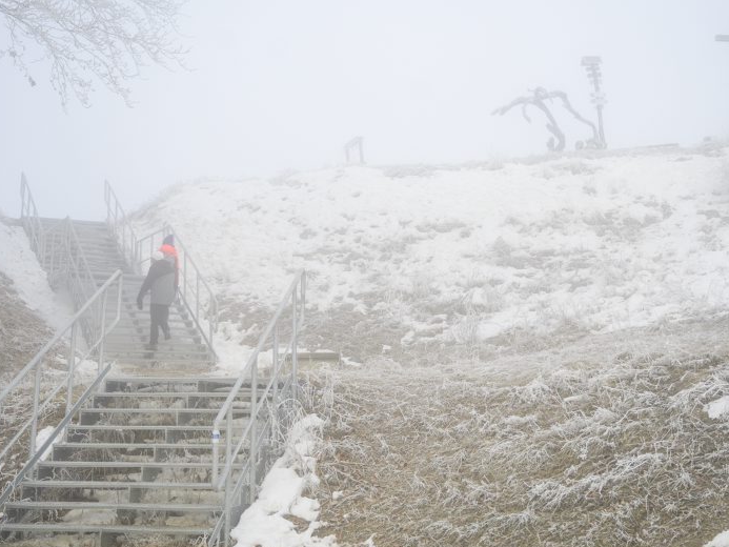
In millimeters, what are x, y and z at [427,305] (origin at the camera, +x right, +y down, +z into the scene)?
(1313, 663, 13758)

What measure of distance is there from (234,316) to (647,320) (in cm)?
839

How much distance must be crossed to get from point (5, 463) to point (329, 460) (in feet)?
11.8

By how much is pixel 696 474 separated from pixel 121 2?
13570 millimetres

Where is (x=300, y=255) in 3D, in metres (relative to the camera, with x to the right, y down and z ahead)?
(-1.58, -0.46, 16.71)

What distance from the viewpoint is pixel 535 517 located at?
5496 millimetres

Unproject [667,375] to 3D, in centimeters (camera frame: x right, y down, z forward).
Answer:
(323, 108, 697)

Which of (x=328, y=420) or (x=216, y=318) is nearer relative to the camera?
(x=328, y=420)

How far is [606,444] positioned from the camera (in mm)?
6091

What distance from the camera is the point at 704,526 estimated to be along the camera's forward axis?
4.88 m

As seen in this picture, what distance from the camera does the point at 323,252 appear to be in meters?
16.7

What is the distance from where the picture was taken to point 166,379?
849cm

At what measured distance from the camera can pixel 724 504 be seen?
503 cm

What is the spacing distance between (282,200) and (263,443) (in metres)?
13.0

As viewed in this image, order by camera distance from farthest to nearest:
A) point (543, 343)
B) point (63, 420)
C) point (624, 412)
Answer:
point (543, 343) > point (63, 420) > point (624, 412)

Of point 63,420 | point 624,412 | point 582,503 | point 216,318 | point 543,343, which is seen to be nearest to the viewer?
point 582,503

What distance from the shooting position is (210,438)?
770 centimetres

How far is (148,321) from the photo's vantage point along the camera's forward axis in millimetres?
13829

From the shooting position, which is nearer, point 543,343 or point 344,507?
point 344,507

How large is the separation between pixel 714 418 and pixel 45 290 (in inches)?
553

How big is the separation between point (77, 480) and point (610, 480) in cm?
544

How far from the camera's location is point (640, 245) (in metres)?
14.9

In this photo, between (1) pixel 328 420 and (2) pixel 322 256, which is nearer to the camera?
(1) pixel 328 420
